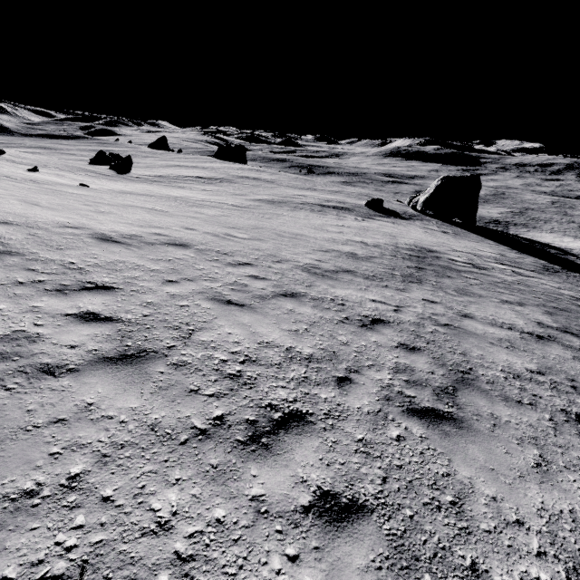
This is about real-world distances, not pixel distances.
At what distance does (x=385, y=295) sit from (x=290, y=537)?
7594 mm

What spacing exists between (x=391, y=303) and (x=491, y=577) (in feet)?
21.3

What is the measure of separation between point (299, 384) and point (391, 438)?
139 centimetres

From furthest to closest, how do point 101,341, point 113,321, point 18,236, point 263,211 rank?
point 263,211 → point 18,236 → point 113,321 → point 101,341

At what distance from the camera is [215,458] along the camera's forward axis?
2.91 metres

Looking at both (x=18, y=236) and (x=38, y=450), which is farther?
(x=18, y=236)

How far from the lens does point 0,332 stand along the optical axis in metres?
3.62

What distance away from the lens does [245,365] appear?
4.32 meters

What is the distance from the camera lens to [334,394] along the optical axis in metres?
4.30

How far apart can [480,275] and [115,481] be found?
17.5 meters

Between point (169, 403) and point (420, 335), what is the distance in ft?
19.0

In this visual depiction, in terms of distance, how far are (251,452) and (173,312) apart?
297cm

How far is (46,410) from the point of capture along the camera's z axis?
2826mm

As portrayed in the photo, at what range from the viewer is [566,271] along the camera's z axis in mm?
24469

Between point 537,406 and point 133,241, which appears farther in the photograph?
point 133,241

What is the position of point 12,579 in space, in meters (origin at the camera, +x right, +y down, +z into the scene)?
(-1.72, 1.80, 1.80)

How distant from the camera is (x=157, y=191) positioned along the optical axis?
24406 mm

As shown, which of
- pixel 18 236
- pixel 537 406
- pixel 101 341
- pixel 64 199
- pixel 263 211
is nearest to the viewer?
pixel 101 341

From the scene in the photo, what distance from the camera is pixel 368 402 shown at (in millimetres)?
4352

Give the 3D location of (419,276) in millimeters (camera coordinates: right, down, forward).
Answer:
(5556, -565, 12477)

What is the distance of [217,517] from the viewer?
2.46 meters

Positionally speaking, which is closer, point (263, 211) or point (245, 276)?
point (245, 276)

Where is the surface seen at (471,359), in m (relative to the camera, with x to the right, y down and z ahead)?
(4.11, 1.57, 6.55)
